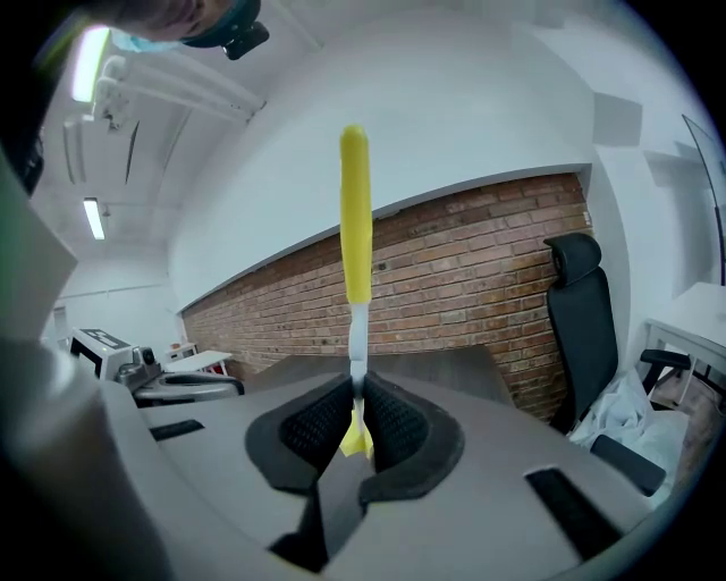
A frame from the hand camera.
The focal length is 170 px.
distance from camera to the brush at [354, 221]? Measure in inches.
Its depth is about 3.3 in.
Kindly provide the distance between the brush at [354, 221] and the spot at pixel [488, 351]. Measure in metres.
I get 0.772 m.
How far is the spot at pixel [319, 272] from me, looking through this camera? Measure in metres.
About 0.956 m from the camera.
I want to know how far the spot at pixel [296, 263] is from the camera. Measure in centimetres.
102.0 cm, roughly.
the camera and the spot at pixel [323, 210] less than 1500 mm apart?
Yes
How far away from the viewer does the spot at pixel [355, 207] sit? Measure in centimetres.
About 8.1 cm.
